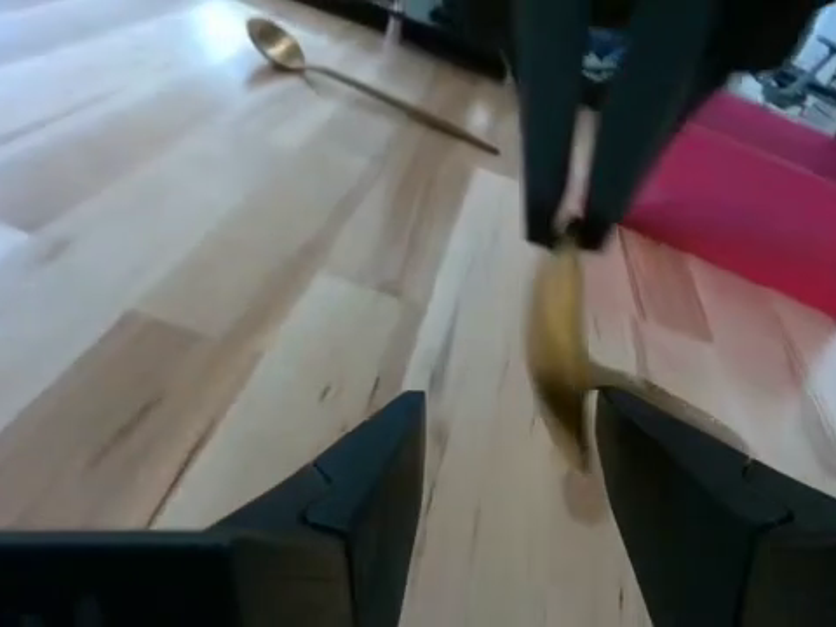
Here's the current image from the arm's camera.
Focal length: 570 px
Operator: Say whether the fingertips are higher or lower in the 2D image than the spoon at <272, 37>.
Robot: lower
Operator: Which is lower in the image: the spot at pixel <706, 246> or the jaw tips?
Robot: the jaw tips
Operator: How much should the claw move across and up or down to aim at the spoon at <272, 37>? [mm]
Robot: 135 left, then 102 up
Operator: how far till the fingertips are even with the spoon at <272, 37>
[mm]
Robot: 299
